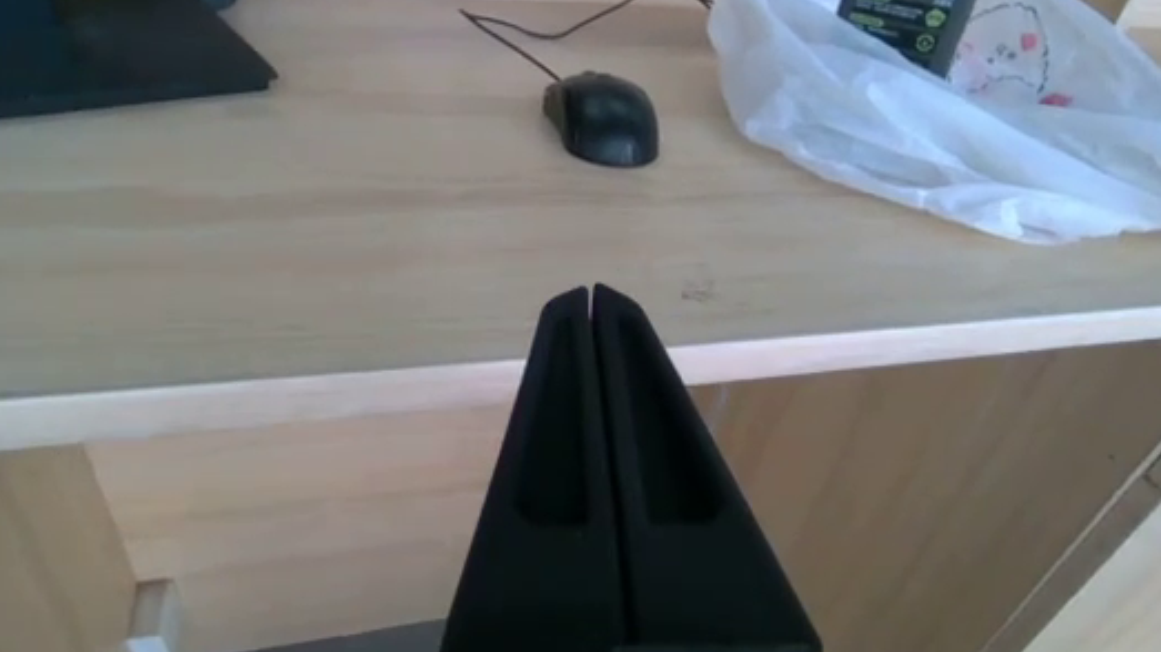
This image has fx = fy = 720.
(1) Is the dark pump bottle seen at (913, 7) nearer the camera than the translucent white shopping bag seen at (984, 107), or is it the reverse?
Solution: translucent white shopping bag
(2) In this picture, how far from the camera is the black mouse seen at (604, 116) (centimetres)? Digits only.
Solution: 37.6
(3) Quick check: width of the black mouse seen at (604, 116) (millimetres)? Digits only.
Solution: 58
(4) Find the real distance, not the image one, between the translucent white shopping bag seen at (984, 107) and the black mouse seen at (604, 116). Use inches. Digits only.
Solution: 7.2
